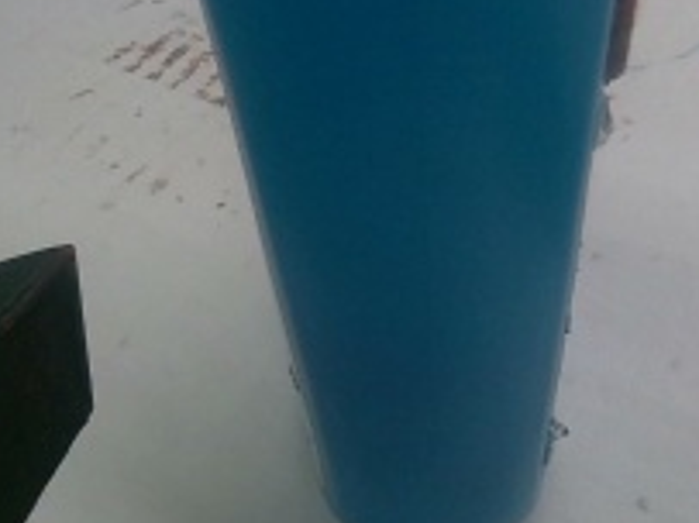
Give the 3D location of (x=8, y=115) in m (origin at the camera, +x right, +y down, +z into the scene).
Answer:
(-0.144, -0.062, 0.314)

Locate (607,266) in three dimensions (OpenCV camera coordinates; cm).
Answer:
(8.0, 0.1, 23.2)

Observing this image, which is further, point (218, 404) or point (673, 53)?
point (673, 53)

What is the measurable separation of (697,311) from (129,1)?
0.965 ft

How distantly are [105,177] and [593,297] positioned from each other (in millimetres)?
180

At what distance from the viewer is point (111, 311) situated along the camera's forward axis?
239 millimetres

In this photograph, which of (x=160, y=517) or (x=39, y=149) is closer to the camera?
(x=160, y=517)

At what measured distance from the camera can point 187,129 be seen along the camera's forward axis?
0.972 feet

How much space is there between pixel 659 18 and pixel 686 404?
18.8 cm

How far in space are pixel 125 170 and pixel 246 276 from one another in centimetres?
7.6

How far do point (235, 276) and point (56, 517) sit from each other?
3.43 inches

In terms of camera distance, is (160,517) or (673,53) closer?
(160,517)

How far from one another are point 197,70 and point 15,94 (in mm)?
80

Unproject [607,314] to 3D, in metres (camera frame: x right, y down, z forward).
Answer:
(0.076, 0.016, 0.220)

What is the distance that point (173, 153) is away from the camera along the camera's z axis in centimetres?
28.7

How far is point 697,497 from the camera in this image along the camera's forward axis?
0.183 m

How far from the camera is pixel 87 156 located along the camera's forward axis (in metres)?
0.291

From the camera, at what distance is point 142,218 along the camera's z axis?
265 mm

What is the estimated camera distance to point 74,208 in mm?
273

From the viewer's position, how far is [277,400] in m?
0.212

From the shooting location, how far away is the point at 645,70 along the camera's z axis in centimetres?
29.3
